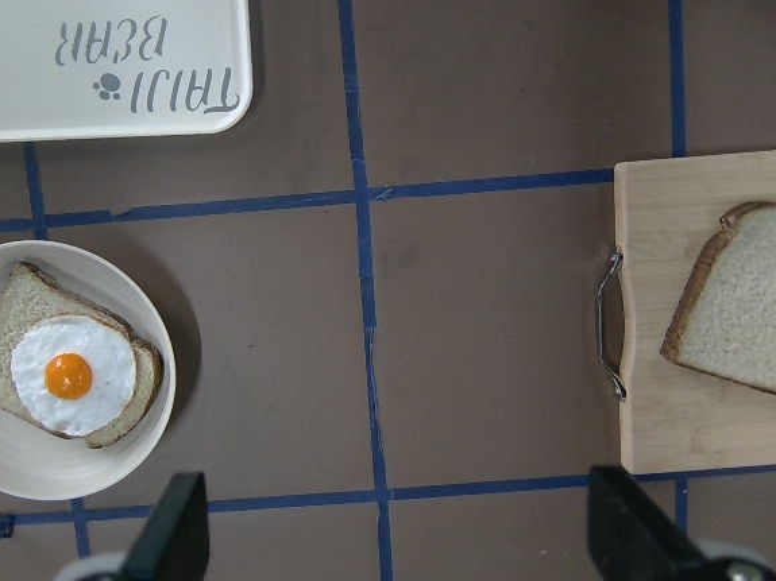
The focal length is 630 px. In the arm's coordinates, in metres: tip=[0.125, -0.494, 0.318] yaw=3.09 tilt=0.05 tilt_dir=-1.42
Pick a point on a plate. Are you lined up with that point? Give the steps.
Plate: pixel (3, 452)
Going straight down, the gripper lands at: (368, 307)
Offset right in the picture ≈ -0.284 m
Offset up in the picture ≈ -0.105 m
Picture right, in the arm's axes = (cos(yaw), sin(yaw)) = (cos(3.09), sin(3.09)) = (-0.999, 0.052)
Picture up, in the arm's axes = (-sin(yaw), cos(yaw)) = (-0.052, -0.999)
Move = offset right * picture right + offset up * picture up = -0.284 * (-0.999, 0.052) + (-0.105) * (-0.052, -0.999) = (0.289, 0.090) m
Target = tip + move = (0.125, -0.494) + (0.289, 0.090) = (0.414, -0.404) m
Distance to move = sqrt(0.289^2 + 0.090^2) = 0.303 m
Lined up (within 0.02 m)? 0.303 >= 0.02, so no
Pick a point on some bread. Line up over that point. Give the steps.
Bread: pixel (30, 298)
Going straight down, the gripper lands at: (368, 307)
Offset right in the picture ≈ -0.248 m
Offset up in the picture ≈ 0.015 m
Picture right, in the arm's axes = (cos(yaw), sin(yaw)) = (cos(3.09), sin(3.09)) = (-0.999, 0.052)
Picture up, in the arm's axes = (-sin(yaw), cos(yaw)) = (-0.052, -0.999)
Move = offset right * picture right + offset up * picture up = -0.248 * (-0.999, 0.052) + 0.015 * (-0.052, -0.999) = (0.247, -0.028) m
Target = tip + move = (0.125, -0.494) + (0.247, -0.028) = (0.372, -0.522) m
Distance to move = sqrt(0.247^2 + (-0.028)^2) = 0.249 m
Lined up before the move (within 0.02 m)? 0.249 >= 0.02, so no
